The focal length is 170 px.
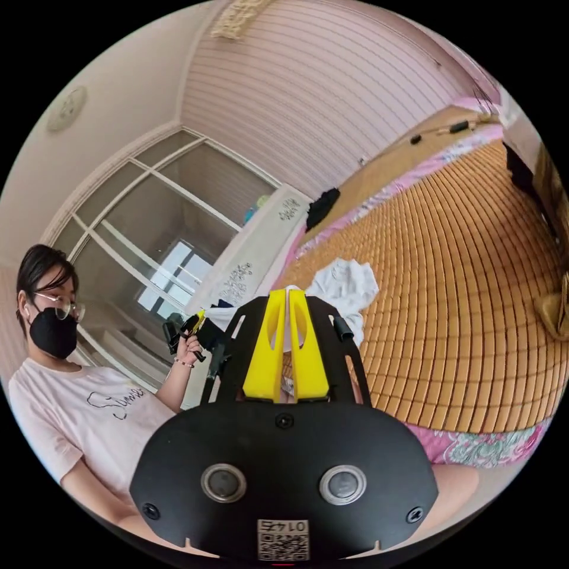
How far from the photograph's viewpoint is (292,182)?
1.956m

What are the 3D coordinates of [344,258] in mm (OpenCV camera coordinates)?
(295, -156, 787)

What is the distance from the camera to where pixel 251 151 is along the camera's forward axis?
1.735m

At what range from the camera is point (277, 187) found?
6.749 ft

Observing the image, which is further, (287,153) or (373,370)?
(287,153)

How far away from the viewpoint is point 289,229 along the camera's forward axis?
5.984 ft

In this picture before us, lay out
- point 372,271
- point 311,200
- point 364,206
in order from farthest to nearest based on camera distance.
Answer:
point 311,200 → point 364,206 → point 372,271

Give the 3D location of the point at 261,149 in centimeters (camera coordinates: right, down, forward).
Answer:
(-30.2, -181.6, 168.0)

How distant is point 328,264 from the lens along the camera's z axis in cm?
89.7

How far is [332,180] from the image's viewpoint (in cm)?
172.2

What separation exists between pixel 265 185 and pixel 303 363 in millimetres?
2529

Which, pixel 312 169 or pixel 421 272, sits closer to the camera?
pixel 421 272

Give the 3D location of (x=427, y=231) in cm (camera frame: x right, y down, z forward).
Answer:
(47.2, -19.3, 40.5)

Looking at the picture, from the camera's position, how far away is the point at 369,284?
534mm

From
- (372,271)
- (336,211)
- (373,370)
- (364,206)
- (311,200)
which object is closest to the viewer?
(373,370)

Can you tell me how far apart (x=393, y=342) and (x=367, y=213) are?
77.3 centimetres

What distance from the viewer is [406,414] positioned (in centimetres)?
21.8

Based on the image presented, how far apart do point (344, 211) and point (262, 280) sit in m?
0.961

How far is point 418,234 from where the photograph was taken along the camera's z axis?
0.436 m

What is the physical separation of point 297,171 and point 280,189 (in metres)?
0.327

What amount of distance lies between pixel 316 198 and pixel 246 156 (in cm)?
115.5

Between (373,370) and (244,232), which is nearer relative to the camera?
(373,370)

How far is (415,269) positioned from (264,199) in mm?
2029
